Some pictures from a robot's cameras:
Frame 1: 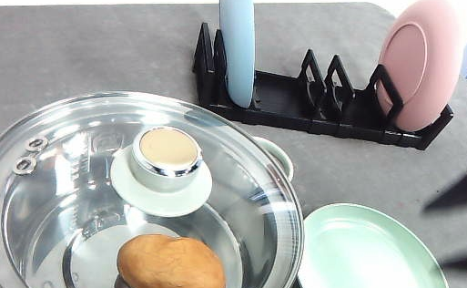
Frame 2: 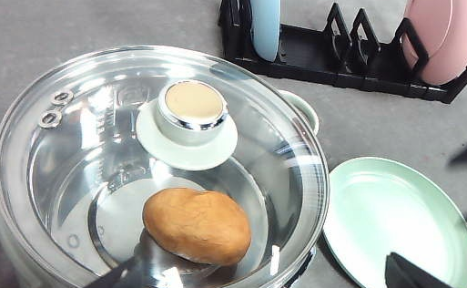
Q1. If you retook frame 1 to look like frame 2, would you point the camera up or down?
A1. Down

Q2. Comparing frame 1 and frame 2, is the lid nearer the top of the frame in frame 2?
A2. Yes

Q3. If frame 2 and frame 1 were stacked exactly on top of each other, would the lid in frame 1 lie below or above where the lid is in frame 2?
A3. Below

